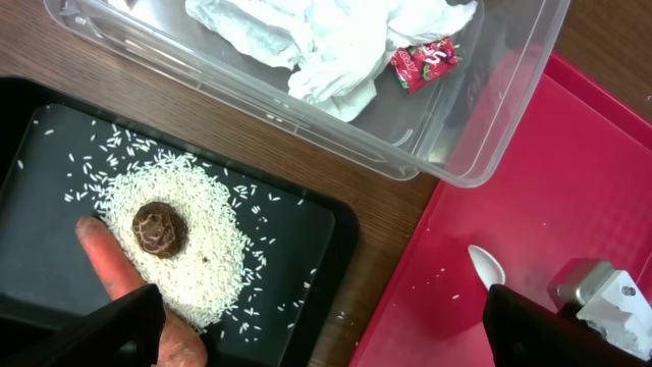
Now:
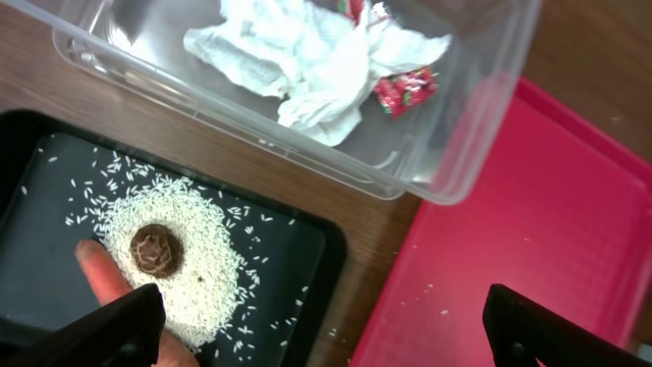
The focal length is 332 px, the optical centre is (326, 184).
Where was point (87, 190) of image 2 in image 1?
[86, 165]
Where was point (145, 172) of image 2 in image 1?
[146, 147]
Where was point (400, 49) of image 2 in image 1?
[421, 17]
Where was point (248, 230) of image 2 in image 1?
[254, 210]
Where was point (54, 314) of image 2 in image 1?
[56, 292]
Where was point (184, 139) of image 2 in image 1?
[188, 112]
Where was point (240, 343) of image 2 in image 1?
[246, 324]
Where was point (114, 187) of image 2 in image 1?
[114, 162]
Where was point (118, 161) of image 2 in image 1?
[118, 135]
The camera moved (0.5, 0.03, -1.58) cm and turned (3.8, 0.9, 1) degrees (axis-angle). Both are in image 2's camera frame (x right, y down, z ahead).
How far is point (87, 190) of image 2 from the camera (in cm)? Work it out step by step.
Match in image 1: (86, 165)
Lens distortion: small
Corrected for the turn = (86, 165) rotated by (-3.8, -0.9, -1) degrees = (78, 191)
Parallax in x = 78 - 87 = -9 px, too small to triangulate
Depth ≈ 26.4 cm
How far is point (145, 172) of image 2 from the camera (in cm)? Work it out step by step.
Match in image 1: (146, 147)
Lens distortion: small
Corrected for the turn = (146, 147) rotated by (-3.8, -0.9, -1) degrees = (140, 172)
Parallax in x = 140 - 145 = -5 px, too small to triangulate
Depth ≈ 27.3 cm
